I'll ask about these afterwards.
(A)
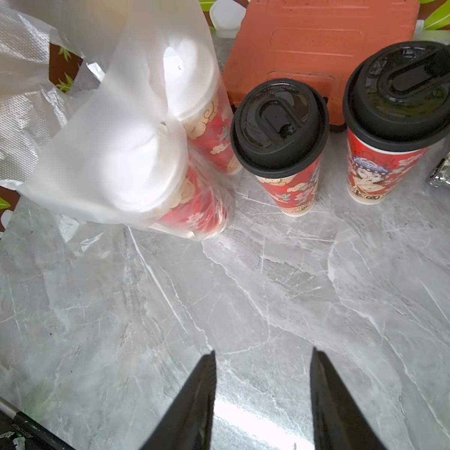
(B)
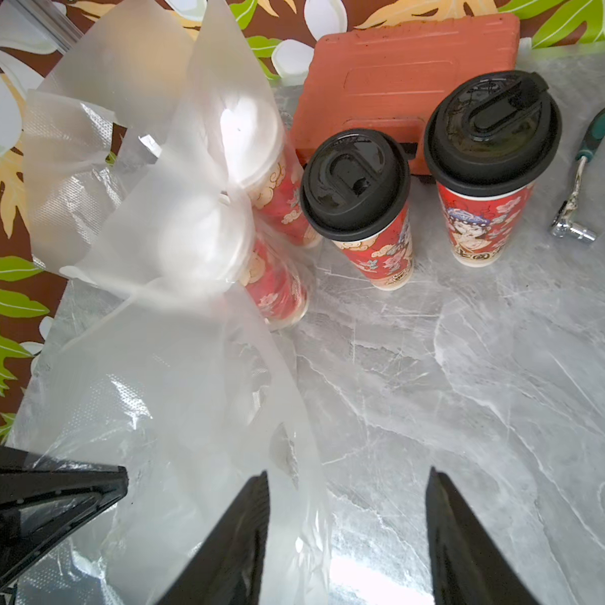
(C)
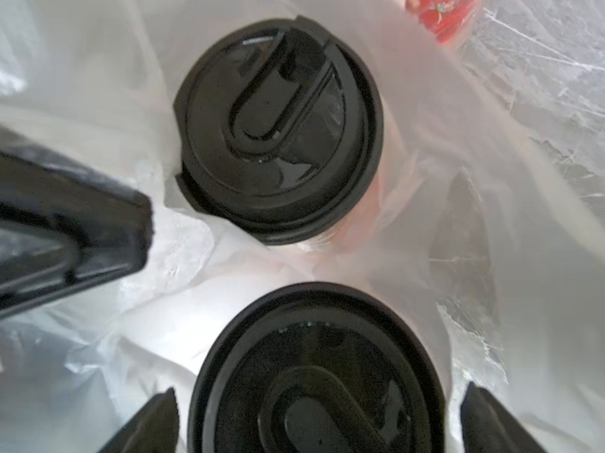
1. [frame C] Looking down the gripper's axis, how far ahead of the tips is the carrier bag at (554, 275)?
17.1 cm
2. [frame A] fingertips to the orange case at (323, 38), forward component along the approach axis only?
38.8 cm
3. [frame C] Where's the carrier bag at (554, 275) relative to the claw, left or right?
right
